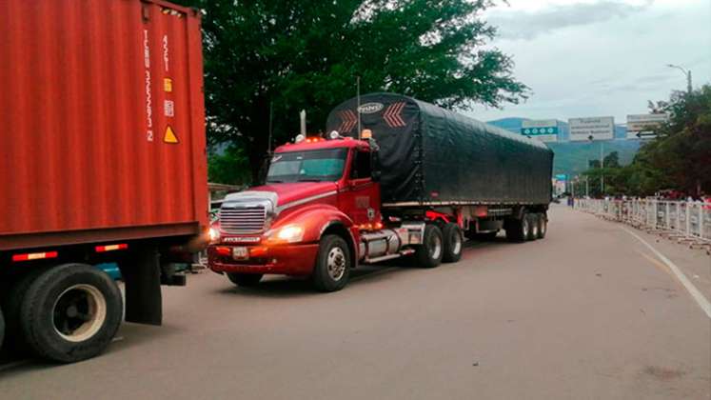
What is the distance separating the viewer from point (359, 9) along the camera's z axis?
86.8 ft

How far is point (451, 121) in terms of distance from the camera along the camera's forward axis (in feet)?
47.7

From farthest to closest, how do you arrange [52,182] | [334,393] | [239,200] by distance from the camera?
[239,200] > [52,182] > [334,393]

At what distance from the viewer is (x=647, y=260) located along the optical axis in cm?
1396

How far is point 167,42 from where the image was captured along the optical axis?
22.3 ft

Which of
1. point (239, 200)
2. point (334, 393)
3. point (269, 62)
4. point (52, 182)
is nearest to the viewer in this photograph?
point (334, 393)

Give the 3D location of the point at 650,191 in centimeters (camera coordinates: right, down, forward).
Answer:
(2050, -56, 4284)

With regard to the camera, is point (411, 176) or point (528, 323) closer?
point (528, 323)

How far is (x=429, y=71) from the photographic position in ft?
81.3

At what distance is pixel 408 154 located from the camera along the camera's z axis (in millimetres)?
12914

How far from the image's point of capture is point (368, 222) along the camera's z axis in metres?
11.8

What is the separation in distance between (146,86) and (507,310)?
5.18 meters

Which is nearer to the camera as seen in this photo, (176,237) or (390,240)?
(176,237)

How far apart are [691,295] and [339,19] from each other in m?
18.5

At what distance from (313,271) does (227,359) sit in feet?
12.7

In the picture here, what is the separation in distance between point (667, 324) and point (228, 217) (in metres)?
6.37

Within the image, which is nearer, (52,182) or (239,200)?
(52,182)

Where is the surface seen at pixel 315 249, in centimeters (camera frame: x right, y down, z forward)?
(-62, 76, 959)

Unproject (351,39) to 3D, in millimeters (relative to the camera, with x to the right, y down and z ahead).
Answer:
(-157, -6599, 25375)

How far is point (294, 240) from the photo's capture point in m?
9.35

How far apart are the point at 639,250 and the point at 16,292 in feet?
50.7

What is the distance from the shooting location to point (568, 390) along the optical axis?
479 cm

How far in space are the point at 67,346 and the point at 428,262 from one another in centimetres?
846
